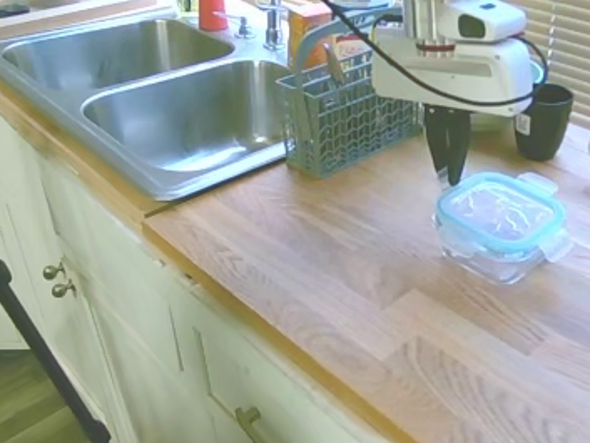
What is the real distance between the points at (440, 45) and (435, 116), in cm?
8.9
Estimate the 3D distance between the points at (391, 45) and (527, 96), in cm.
17.1
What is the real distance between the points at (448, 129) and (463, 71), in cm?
7.8
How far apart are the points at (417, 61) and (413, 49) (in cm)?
1.4
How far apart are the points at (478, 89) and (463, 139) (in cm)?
8.1
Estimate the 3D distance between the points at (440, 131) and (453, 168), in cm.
4.5
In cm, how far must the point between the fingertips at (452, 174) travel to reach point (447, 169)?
1.0
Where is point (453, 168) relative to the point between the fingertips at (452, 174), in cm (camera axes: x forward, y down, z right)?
-2.1, -0.8, 0.0
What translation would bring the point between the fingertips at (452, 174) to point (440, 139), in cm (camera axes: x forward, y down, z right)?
-2.2, -4.0, -1.6
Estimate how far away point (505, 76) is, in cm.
64.3
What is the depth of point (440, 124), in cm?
73.8
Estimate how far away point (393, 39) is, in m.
0.732
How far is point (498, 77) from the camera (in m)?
0.654
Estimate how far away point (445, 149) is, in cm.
75.2
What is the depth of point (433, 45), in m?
0.685
